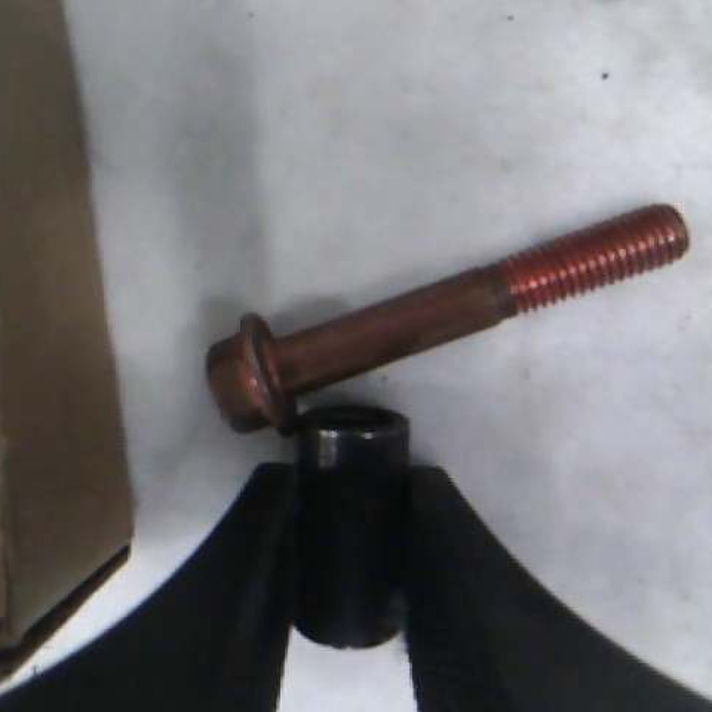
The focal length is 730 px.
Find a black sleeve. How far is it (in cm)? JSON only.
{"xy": [352, 519], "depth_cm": 10.7}
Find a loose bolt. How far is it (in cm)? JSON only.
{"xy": [445, 315], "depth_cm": 11.4}
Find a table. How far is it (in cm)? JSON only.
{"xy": [579, 519], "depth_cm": 12.2}
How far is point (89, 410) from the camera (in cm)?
12.0
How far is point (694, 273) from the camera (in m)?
0.116
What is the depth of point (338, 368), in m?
0.115
